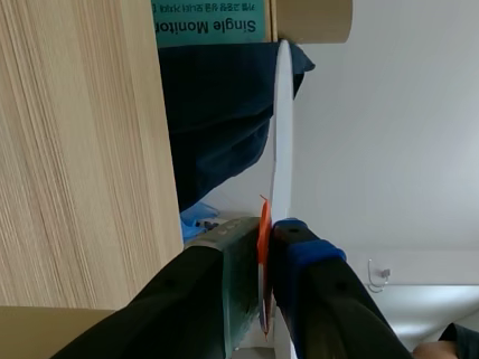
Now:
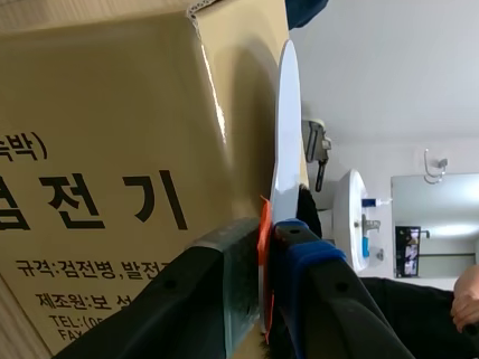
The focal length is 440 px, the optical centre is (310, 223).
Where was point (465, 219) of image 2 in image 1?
[407, 322]
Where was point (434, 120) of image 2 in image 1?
[377, 232]
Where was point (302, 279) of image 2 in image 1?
on the gripper
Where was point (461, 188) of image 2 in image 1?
[403, 296]
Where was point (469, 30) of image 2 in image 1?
[406, 159]
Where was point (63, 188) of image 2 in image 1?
out of view
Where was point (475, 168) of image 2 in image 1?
[416, 279]
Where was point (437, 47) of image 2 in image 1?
[377, 171]
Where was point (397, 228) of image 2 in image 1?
hidden
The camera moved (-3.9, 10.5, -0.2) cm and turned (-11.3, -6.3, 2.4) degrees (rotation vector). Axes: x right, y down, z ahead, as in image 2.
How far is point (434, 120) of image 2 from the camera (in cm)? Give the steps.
Same point in image 1: (377, 232)
Lens distortion: small
With the camera's turn undone = (377, 232) rotated by (11.3, 6.3, -2.4) degrees = (428, 140)
Disparity in y = 140 - 120 = 20 px
Pixels from centre = 140 - 223 = -83 px
Depth = (focal length * move down - pixels from centre * move ahead) / disparity = (440 * 10.5 - (-83) * (-0.2)) / 20 = (4620 - 16.6) / 20 = 4603.4 / 20 = 230.2 cm
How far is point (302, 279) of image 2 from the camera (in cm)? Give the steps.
Same point in image 1: it moves with the camera, so can't triangulate
Depth by eye: about 10.1 cm
